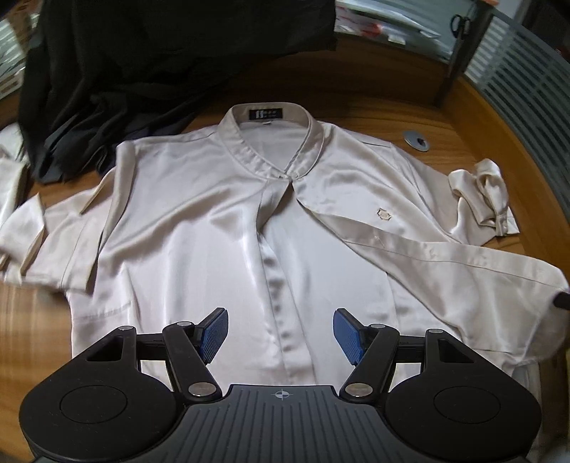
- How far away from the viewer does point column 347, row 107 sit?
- 439 millimetres
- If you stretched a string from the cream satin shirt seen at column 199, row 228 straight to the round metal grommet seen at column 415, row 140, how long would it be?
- 400 millimetres
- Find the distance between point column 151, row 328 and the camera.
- 225 millimetres
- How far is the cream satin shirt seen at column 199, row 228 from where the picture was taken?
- 281 millimetres
